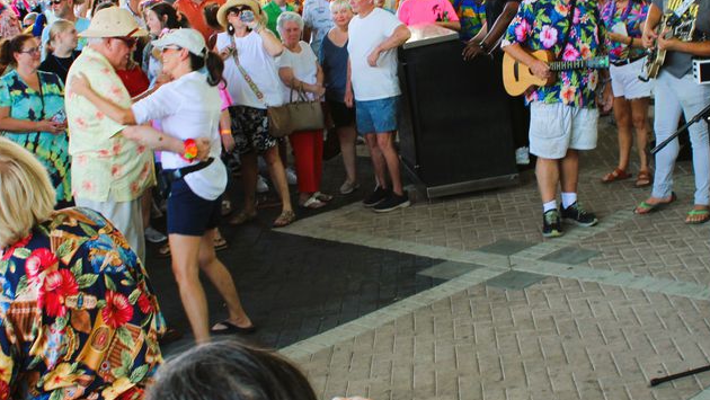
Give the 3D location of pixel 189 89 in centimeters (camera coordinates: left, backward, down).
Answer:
(95, -657, -63)

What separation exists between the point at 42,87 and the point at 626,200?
4.72m

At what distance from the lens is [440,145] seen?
10065 mm

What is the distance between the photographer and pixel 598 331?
6486 mm

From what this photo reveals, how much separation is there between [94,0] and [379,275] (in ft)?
20.7

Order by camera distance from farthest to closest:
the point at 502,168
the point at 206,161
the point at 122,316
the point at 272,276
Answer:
the point at 502,168, the point at 272,276, the point at 206,161, the point at 122,316

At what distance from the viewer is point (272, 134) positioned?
10043 mm

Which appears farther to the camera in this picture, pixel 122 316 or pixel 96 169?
pixel 96 169

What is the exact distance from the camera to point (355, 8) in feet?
32.6

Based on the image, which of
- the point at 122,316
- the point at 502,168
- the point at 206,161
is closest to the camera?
the point at 122,316

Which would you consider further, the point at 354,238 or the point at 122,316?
the point at 354,238

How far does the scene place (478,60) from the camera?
995 cm

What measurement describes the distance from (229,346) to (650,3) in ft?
27.9

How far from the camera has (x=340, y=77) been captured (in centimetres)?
1094

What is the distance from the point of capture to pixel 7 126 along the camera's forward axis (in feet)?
26.4

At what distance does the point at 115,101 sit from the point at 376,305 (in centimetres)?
217

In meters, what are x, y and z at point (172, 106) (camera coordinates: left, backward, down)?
(1.04, -6.58, -0.54)

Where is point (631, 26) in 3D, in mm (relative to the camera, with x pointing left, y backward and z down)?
(-2449, -9970, -1536)

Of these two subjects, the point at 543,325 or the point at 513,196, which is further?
the point at 513,196

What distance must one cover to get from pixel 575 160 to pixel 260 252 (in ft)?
8.69

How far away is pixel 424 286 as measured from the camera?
7831mm

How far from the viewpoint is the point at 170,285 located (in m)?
8.83

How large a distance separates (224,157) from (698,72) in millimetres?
4490
